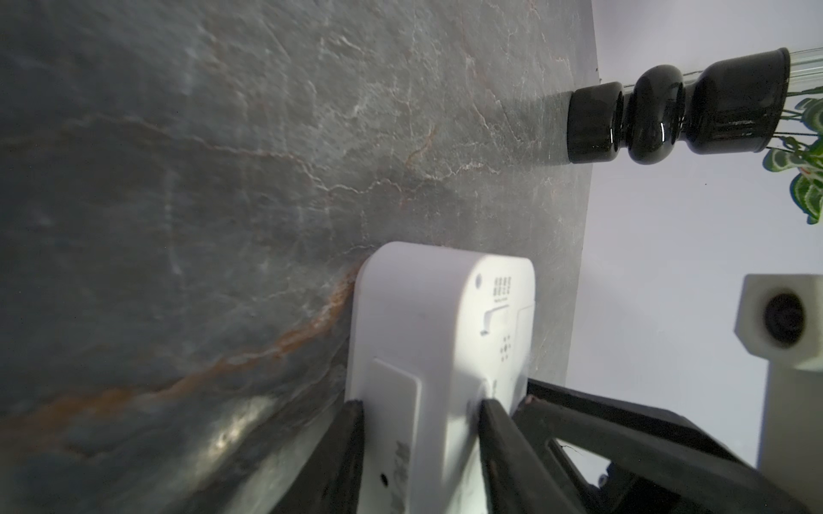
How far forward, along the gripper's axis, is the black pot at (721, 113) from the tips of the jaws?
About 25.8 cm.
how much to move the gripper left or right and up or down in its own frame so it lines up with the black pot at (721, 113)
Right: 31.1 cm and up: 7.5 cm.
